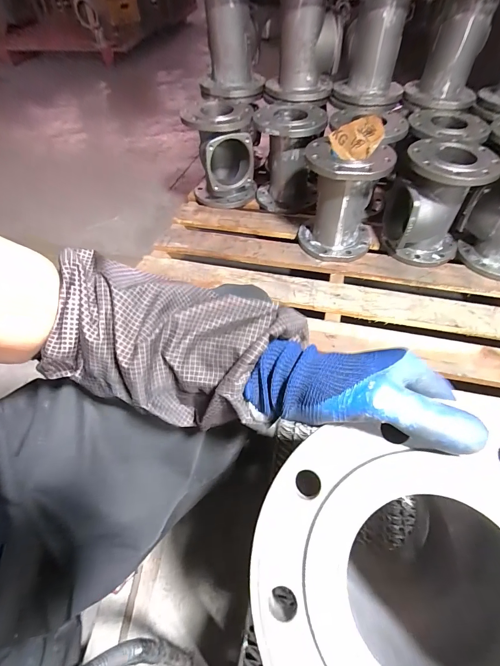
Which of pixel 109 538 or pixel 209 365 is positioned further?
pixel 109 538

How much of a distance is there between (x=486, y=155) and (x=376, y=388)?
84.8cm

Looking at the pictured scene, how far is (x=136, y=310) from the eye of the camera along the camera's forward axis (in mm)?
245

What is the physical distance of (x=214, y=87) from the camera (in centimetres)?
101.3

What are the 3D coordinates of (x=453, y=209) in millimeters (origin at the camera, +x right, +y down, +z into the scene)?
(501, -297, 743)

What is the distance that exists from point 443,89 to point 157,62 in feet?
6.788

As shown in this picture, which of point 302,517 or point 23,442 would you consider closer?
point 302,517

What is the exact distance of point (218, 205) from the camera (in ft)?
3.558

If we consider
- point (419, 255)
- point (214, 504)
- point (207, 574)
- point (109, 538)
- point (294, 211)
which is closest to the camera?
point (109, 538)

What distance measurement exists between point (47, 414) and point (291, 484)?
24.2 centimetres

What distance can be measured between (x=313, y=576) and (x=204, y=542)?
0.523m

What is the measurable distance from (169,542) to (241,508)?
15.0 centimetres

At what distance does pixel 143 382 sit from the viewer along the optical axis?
23.2 centimetres

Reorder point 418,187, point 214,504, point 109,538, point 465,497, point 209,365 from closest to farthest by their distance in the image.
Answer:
point 465,497 → point 209,365 → point 109,538 → point 214,504 → point 418,187

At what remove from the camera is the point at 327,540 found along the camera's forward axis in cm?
18.1

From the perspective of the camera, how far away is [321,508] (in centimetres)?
18.8

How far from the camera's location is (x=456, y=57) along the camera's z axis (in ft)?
2.720

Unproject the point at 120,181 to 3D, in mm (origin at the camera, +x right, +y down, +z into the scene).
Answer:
(-546, -638, 1429)

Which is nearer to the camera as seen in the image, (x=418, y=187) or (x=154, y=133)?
(x=418, y=187)

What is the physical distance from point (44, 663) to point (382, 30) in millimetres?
1285

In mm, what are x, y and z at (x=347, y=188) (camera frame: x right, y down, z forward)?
(237, -340, 746)

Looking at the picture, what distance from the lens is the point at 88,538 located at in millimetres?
307

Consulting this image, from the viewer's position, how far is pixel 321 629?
0.543 feet
